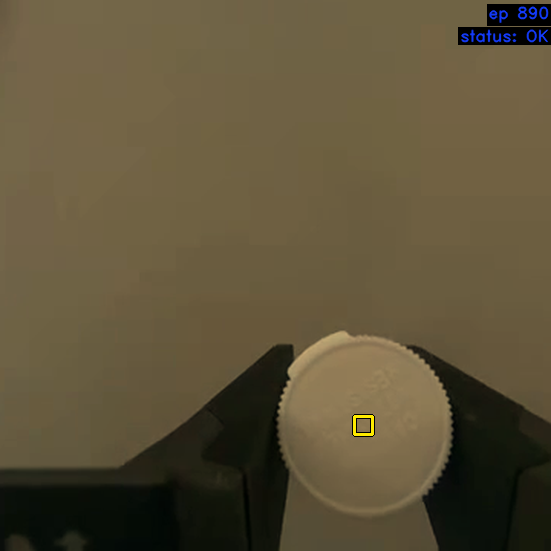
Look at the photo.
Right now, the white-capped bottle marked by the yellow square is 0.037m from the gripper tips.
